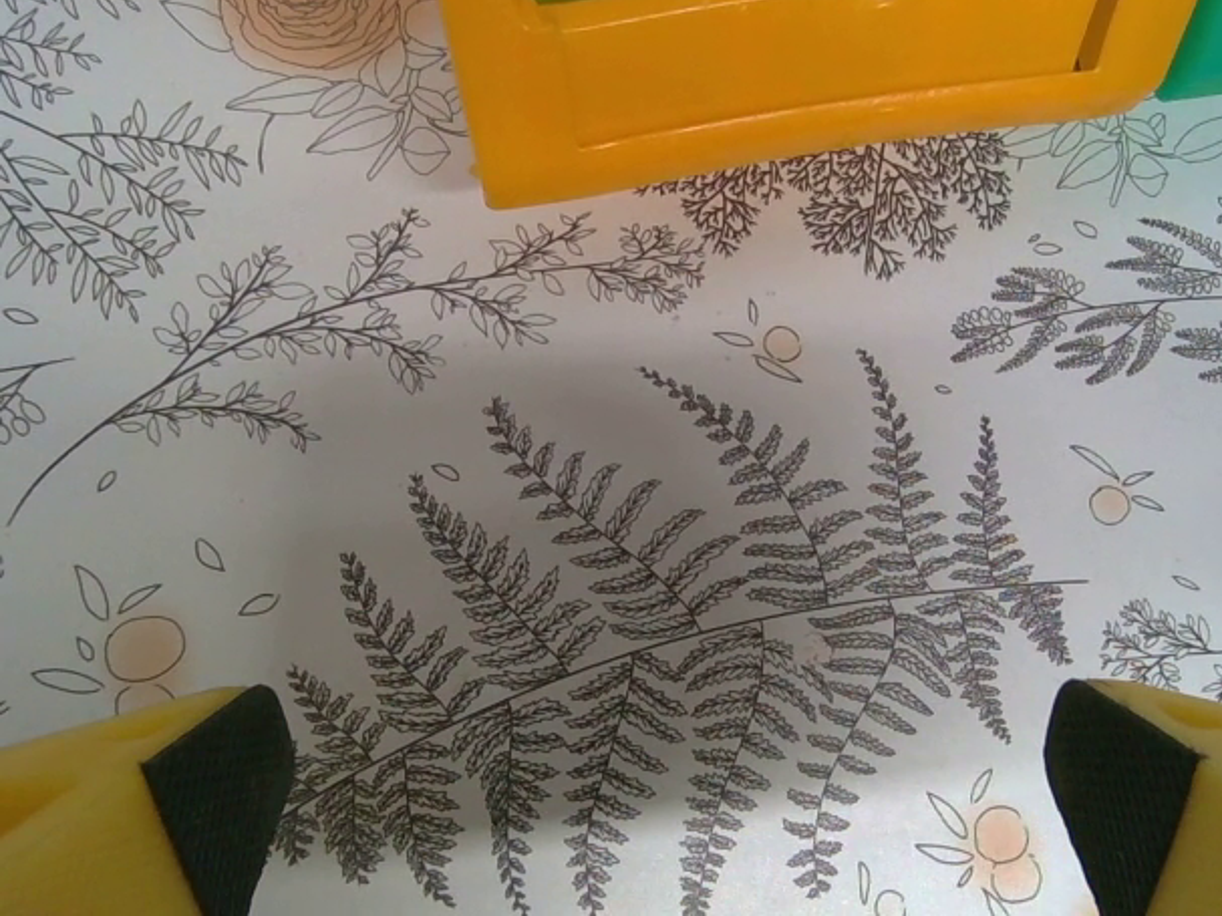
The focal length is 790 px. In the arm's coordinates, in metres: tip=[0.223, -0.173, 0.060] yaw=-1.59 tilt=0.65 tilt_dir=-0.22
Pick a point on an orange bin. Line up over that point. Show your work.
Orange bin: at (651, 85)
Where the gripper would land: (626, 674)
Error right in the picture: about 0.001 m
Error up in the picture: about 0.090 m
Picture right, in the arm's axes = (cos(yaw), sin(yaw)) = (cos(-1.59), sin(-1.59)) = (-0.019, -1.000)
Picture up, in the arm's axes = (-sin(yaw), cos(yaw)) = (1.000, -0.019)
Move = error right * picture right + error up * picture up = 0.001 * (-0.019, -1.000) + 0.090 * (1.000, -0.019) = (0.090, -0.003) m
Target = tip + move = (0.223, -0.173) + (0.090, -0.003) = (0.313, -0.176) m
Length of the move = sqrt(0.090^2 + (-0.003)^2) = 0.090 m
Lined up before moving (within 0.02 m)? 0.090 >= 0.02, so no
